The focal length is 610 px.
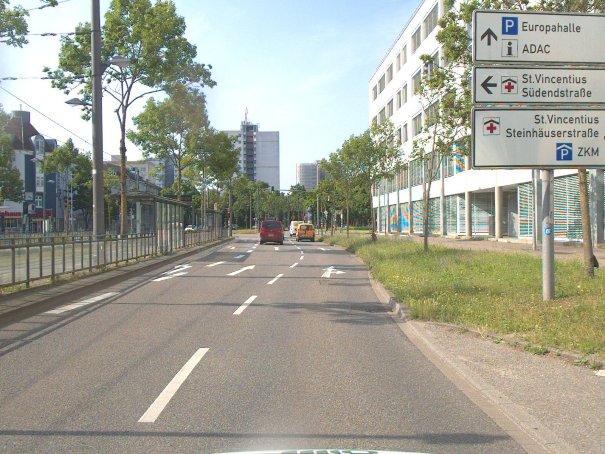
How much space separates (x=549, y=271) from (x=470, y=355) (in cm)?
770

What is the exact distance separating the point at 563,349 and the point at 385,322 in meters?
3.53

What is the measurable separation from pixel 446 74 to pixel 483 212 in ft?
98.5

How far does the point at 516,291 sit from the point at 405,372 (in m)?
5.24

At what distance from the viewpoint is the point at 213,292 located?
1399 cm

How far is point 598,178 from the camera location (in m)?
24.1

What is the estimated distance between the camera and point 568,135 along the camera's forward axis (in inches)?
407

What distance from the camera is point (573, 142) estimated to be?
10362mm

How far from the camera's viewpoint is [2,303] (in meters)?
10.3

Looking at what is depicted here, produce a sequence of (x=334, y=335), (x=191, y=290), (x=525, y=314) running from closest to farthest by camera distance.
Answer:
(x=334, y=335) < (x=525, y=314) < (x=191, y=290)

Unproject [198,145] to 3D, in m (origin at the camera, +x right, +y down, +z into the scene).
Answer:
(-5.88, -4.40, 34.50)

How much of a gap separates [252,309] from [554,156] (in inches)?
228

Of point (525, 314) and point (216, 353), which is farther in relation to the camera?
point (525, 314)

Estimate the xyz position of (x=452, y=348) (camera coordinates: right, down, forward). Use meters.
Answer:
(1.92, 1.49, 7.84)

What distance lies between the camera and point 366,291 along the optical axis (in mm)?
14808

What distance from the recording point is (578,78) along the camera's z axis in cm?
1036

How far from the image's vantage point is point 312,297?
13595mm

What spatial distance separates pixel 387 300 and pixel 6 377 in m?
8.50

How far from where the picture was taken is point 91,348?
7483mm

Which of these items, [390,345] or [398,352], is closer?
[398,352]

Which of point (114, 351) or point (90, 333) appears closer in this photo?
point (114, 351)

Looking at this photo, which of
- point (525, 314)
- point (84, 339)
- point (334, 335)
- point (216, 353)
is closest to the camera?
point (216, 353)

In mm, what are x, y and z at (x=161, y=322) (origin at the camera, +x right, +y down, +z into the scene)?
(-2241, 1446, 9660)
